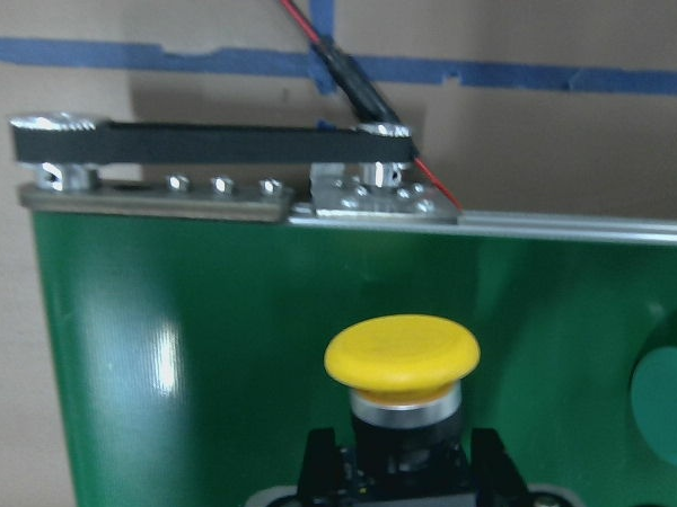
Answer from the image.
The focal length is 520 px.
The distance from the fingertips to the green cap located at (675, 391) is 0.10 meters.
